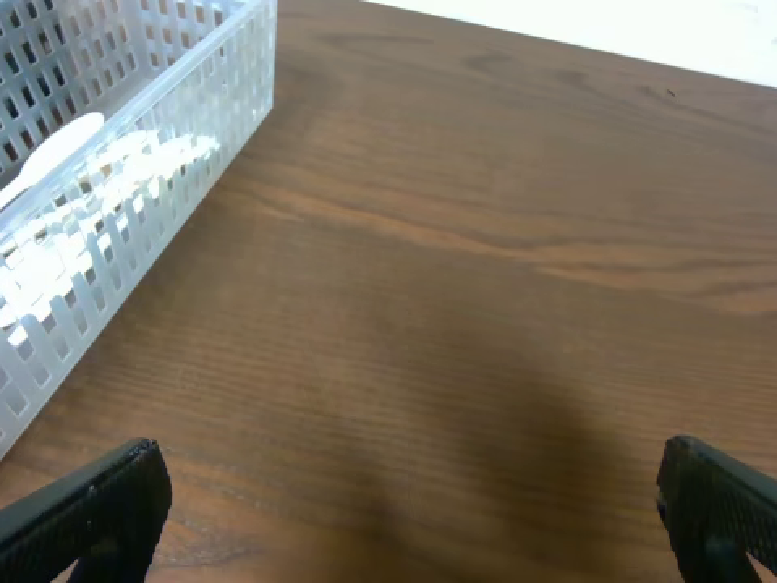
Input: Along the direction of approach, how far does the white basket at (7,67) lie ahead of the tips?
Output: 24.7cm.
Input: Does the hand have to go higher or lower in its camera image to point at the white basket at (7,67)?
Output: Up.
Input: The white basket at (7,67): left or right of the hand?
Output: Left.
